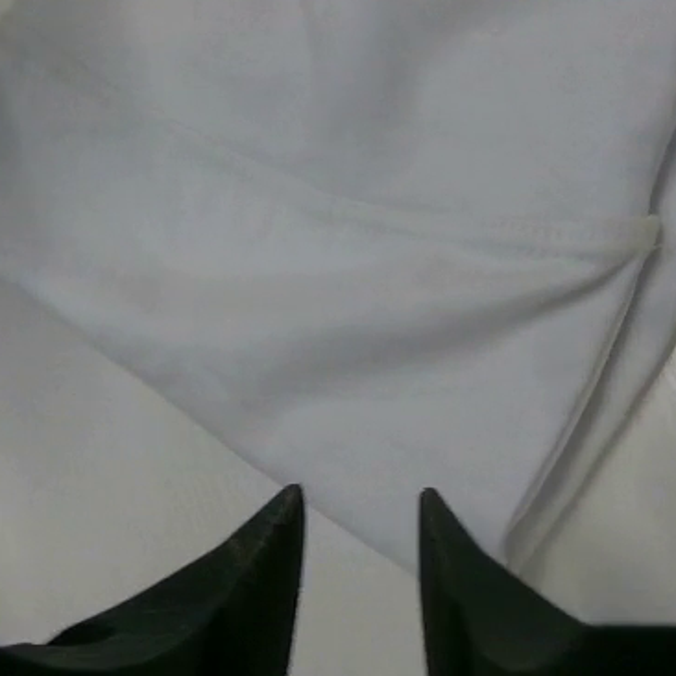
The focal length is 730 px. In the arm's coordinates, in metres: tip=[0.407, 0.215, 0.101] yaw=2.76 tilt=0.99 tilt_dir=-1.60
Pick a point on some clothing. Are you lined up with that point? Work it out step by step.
Clothing: at (335, 250)
Spot straight below the gripper: (495, 481)
Error right in the image ≈ -0.059 m
Error up in the image ≈ 0.079 m
Image right, in the arm's axes = (cos(yaw), sin(yaw)) = (cos(2.76), sin(2.76)) = (-0.928, 0.372)
Image up, in the arm's axes = (-sin(yaw), cos(yaw)) = (-0.372, -0.928)
Move = error right × image right + error up × image up = -0.059 × (-0.928, 0.372) + 0.079 × (-0.372, -0.928) = (0.025, -0.095) m
Goal = tip + move = (0.407, 0.215) + (0.025, -0.095) = (0.432, 0.120) m
Length of the move = √(0.025² + (-0.095)²) = 0.098 m
Lined up (within 0.02 m)? 0.098 ≥ 0.02, so no
